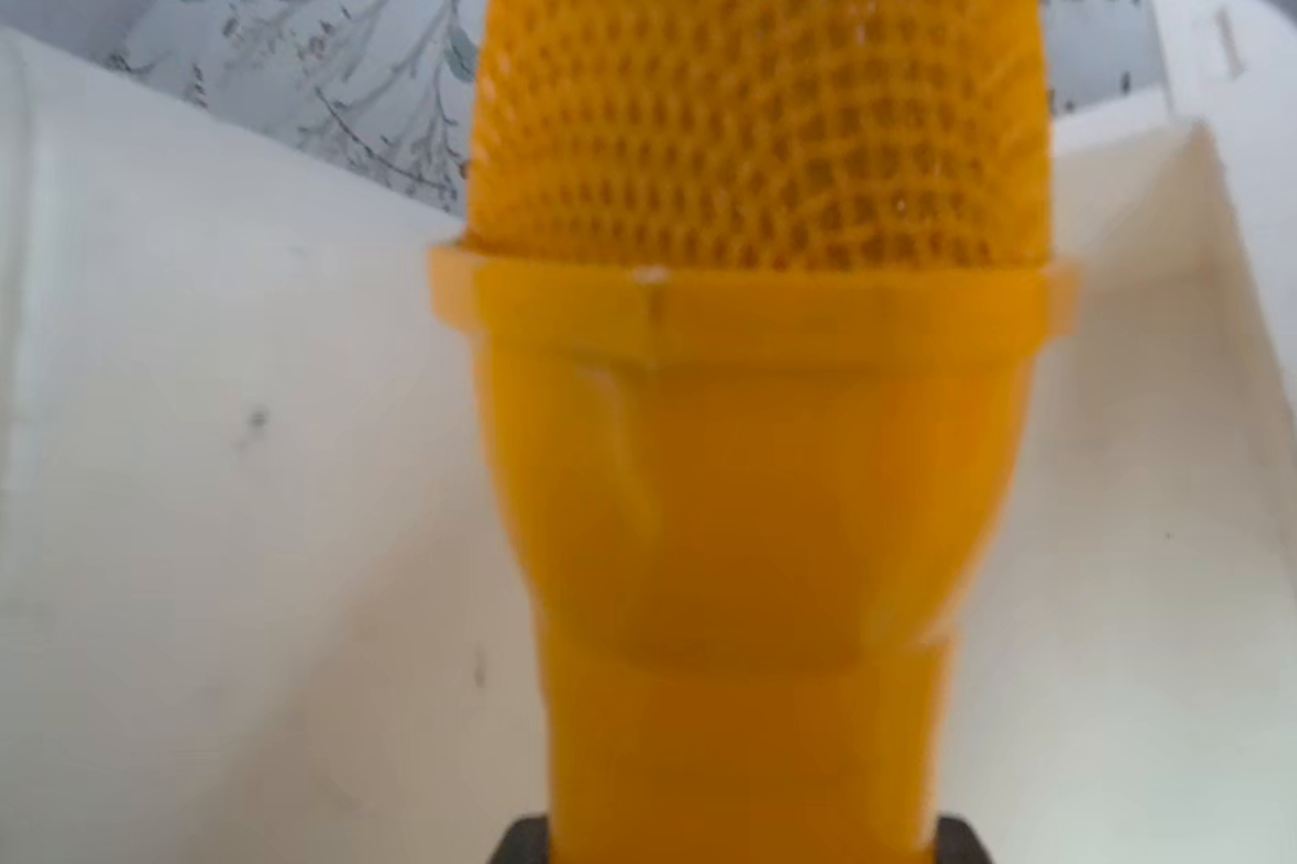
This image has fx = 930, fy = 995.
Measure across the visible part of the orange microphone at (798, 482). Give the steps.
Actual span ≈ 3.7 cm
Opposite edges: (504, 514), (1013, 459)
Apparent span = √((1013 - 504)² + (514 - 459)²) = 512 px
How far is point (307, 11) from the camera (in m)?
0.339
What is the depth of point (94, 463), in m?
0.094
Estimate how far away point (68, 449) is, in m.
0.092
